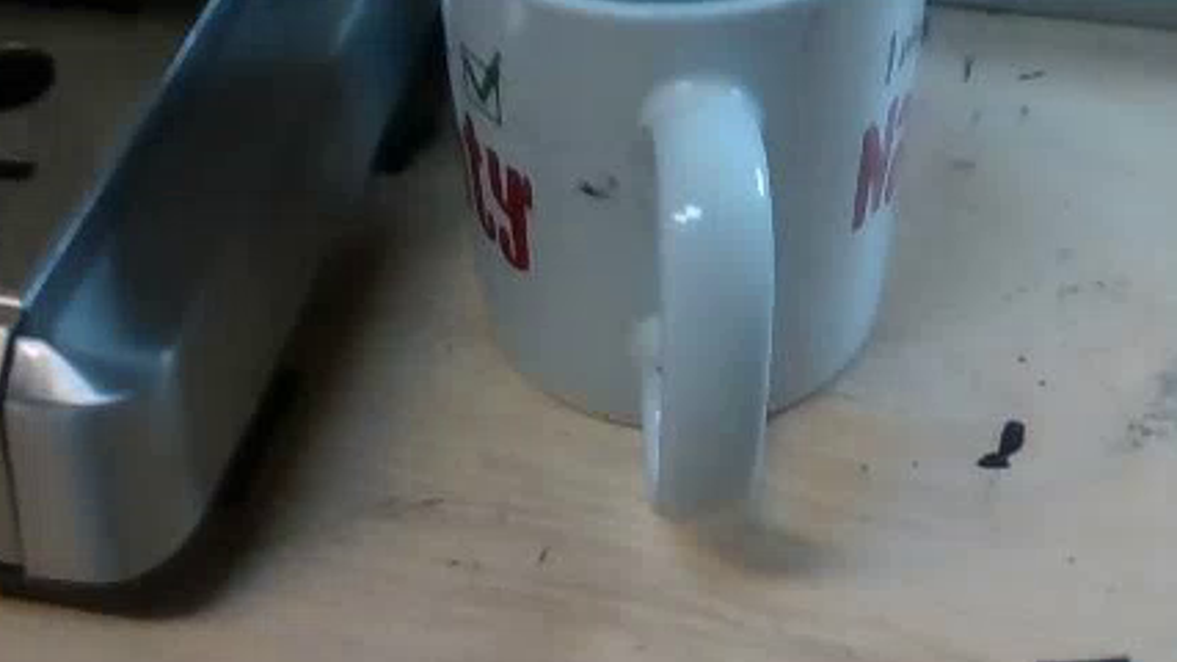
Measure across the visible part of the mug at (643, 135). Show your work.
Actual span ≈ 7.5 cm
Opposite edges: (458, 135), (902, 135)
Span in pixels = 902 − 458 = 444 px
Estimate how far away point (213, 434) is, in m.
0.283
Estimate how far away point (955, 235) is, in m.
0.342
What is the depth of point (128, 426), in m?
0.265
